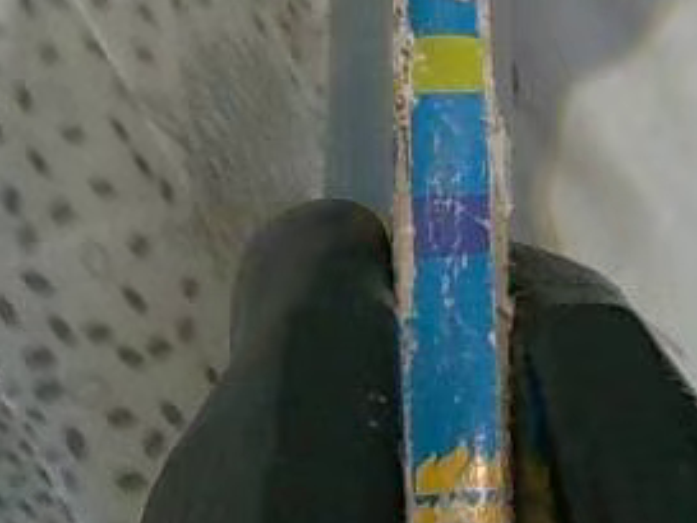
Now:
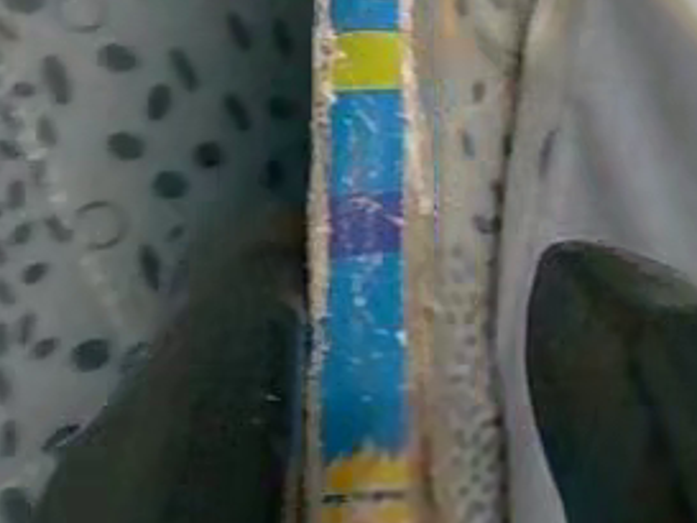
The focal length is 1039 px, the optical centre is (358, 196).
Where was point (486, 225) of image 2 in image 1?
hidden
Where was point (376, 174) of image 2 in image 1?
moved
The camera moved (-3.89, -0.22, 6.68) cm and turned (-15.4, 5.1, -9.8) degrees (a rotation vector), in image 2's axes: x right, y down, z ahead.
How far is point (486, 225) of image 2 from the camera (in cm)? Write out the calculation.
In image 1: hidden, so can't triangulate
Estimated depth ≈ 28.2 cm
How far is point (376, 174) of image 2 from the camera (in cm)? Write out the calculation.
In image 1: it moved, so can't triangulate
Estimated depth ≈ 8.8 cm
